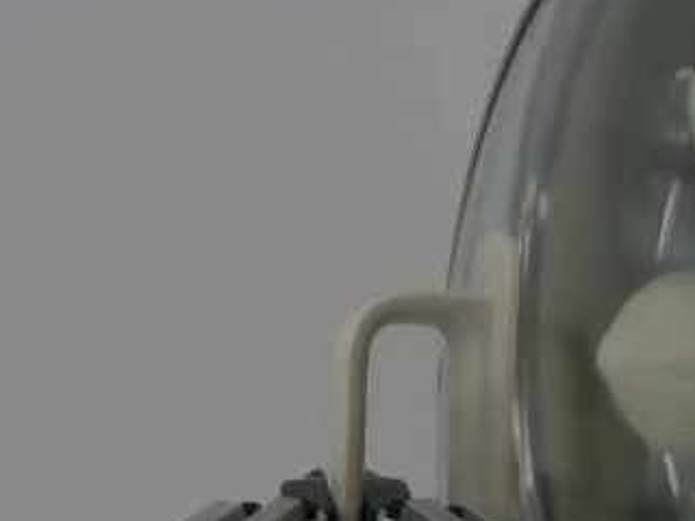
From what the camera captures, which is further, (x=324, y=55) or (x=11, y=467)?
(x=324, y=55)

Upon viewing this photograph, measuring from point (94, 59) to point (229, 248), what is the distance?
6.47 inches

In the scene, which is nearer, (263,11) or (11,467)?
(11,467)

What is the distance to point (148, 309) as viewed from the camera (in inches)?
19.25

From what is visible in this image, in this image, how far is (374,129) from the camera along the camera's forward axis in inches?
20.45

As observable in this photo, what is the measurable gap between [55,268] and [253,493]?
20.7 centimetres

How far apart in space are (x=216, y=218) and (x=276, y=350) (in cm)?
10.2

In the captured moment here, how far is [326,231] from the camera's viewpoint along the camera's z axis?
1.664ft

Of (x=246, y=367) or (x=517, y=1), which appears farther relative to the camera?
(x=517, y=1)

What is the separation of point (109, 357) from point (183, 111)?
0.180 m

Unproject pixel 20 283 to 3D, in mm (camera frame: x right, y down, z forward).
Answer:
(-225, 16, 480)

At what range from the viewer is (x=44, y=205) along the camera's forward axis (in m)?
0.489

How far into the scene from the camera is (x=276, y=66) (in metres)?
0.519

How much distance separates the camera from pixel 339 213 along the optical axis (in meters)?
0.510

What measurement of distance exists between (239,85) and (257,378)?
8.19 inches

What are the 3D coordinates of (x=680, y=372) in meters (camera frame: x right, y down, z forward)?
(0.121, 0.041, 0.262)

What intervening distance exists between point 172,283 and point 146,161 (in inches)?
3.46

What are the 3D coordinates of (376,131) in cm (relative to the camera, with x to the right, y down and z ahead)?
(2.0, -9.1, 51.9)

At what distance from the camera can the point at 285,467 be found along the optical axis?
48.0 centimetres

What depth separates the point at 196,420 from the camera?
48.0 cm

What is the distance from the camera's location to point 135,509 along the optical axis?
0.467 m
